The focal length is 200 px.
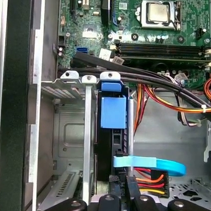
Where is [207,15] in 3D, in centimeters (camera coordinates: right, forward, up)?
(16.9, 32.7, 15.0)

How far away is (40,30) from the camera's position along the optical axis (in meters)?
0.164

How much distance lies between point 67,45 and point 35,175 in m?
0.219

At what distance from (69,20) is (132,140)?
23.2 cm

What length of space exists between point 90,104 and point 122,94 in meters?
0.030

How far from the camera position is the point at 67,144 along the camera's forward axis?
31.8cm

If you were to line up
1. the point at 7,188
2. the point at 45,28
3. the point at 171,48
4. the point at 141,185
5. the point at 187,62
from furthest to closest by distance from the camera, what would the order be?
the point at 171,48, the point at 187,62, the point at 45,28, the point at 141,185, the point at 7,188

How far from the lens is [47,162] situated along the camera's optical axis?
10.75 inches

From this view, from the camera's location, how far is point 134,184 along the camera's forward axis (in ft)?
0.432

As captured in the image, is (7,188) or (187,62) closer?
(7,188)

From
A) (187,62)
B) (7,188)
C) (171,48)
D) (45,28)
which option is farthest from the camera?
(171,48)

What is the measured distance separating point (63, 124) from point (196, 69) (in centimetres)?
23.0

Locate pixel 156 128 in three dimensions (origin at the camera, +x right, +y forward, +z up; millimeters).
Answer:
(84, 327, -38)

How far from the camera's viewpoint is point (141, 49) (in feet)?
1.017

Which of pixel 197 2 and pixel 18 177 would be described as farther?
pixel 197 2

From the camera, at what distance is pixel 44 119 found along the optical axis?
0.268 m

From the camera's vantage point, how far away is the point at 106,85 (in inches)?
6.58

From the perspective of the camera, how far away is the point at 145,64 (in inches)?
11.64

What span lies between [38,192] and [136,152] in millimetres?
160

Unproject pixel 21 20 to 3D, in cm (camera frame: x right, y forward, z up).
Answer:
(-6.5, 15.6, 6.6)

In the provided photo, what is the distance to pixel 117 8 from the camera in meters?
0.323

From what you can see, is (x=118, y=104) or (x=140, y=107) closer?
(x=118, y=104)

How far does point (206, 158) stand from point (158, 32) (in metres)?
0.204
